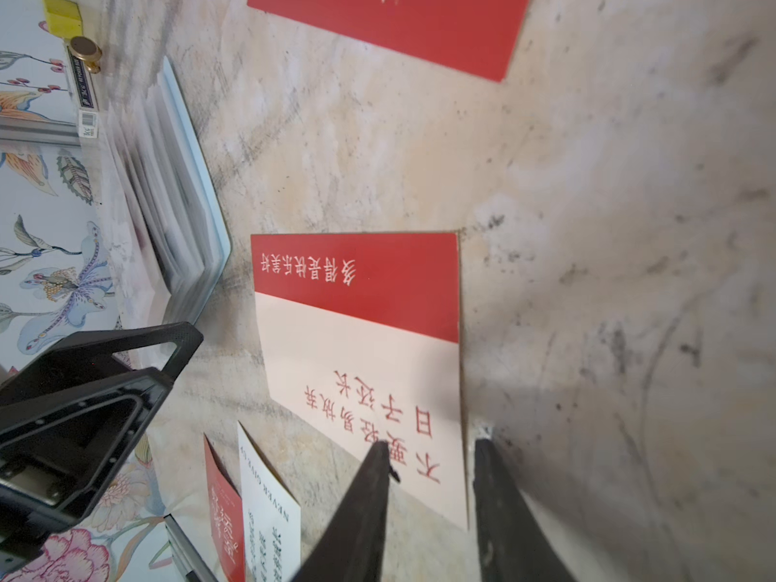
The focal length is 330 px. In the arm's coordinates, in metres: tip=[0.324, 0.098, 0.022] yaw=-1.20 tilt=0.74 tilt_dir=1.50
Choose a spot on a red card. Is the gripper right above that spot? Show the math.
Red card: pixel (462, 35)
Spot straight below the gripper: (456, 443)
Gap right in the image ~ 0.001 m
Gap up in the image ~ 0.109 m
Image right, in the arm's axes = (cos(yaw), sin(yaw)) = (cos(-1.20), sin(-1.20)) = (0.362, -0.932)
Image up, in the arm's axes = (-sin(yaw), cos(yaw)) = (0.932, 0.362)
Move = gap right * image right + gap up * image up = 0.001 * (0.362, -0.932) + 0.109 * (0.932, 0.362) = (0.102, 0.039) m
Goal = tip + move = (0.324, 0.098) + (0.102, 0.039) = (0.426, 0.137) m
Length of the move = sqrt(0.102**2 + 0.039**2) = 0.109 m
Lined up (within 0.02 m)? 0.109 >= 0.02, so no
